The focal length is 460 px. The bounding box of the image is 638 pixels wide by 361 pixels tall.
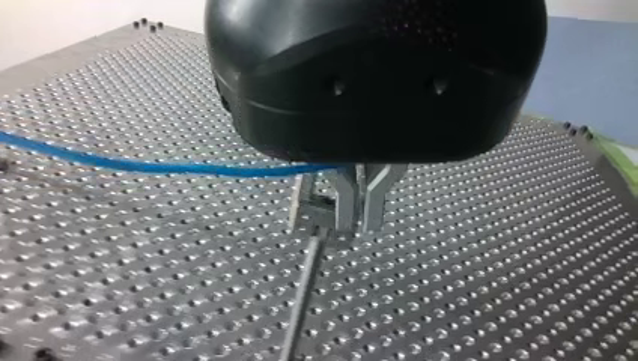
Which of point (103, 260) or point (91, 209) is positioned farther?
point (91, 209)

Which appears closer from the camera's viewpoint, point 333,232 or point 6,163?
point 333,232

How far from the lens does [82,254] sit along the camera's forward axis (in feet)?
1.054

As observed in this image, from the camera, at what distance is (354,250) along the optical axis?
39.0 centimetres

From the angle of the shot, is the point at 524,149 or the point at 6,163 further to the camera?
the point at 524,149

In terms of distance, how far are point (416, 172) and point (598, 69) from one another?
2.474ft

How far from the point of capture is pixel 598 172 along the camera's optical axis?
65.9cm

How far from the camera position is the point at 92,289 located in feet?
0.976

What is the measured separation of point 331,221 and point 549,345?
232 millimetres

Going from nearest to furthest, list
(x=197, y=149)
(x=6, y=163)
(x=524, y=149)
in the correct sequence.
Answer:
(x=6, y=163) → (x=197, y=149) → (x=524, y=149)

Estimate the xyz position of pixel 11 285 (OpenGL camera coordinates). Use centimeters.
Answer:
(-19.5, -5.9, -28.7)

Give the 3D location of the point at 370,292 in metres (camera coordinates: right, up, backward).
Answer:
(0.037, -0.078, -0.349)

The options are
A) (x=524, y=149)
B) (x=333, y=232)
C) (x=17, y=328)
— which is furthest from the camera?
(x=524, y=149)

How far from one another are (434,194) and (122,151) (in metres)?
0.324

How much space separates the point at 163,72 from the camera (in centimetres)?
64.0

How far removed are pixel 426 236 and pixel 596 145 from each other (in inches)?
19.72

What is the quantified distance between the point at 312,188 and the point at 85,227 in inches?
8.65

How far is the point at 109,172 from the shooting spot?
41.4cm

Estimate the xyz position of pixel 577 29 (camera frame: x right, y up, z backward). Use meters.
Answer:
(0.589, 0.374, -1.063)

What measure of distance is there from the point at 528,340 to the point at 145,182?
339 millimetres

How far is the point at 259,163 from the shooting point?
481mm

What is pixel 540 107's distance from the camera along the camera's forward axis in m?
1.067

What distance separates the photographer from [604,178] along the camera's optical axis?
0.641 metres
